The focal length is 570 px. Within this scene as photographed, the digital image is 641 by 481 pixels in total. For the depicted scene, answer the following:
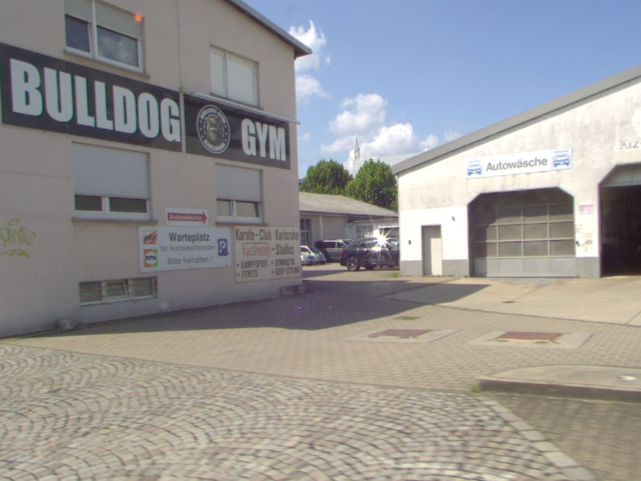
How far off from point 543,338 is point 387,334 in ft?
7.93

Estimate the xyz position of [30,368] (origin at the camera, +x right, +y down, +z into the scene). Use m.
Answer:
(-3.77, 1.61, 7.57)

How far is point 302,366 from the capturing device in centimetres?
711

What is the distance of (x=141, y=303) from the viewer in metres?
13.1

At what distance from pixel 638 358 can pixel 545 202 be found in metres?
15.9

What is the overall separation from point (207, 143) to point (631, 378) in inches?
469

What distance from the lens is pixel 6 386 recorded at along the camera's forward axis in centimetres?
661

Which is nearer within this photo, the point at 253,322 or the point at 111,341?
the point at 111,341

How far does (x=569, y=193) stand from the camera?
20.5 metres

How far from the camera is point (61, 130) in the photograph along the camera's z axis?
1158 centimetres

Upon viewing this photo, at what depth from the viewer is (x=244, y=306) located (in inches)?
578

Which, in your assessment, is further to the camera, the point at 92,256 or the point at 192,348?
the point at 92,256

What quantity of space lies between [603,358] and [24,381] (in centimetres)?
680

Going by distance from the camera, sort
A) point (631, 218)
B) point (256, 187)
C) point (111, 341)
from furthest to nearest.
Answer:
point (631, 218)
point (256, 187)
point (111, 341)

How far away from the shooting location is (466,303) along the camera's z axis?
47.4 feet

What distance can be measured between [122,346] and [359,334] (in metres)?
3.80

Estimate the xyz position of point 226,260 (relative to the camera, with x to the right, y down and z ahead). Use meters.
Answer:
(-2.48, 0.52, 15.35)

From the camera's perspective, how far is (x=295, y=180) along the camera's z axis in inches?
712

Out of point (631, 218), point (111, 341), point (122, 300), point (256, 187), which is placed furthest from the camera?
point (631, 218)

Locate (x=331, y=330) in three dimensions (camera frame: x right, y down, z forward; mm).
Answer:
(208, 1561, 10351)

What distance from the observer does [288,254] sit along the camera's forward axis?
17.6 meters

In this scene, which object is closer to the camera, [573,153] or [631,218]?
[573,153]

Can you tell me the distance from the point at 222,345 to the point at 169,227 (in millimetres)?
5666
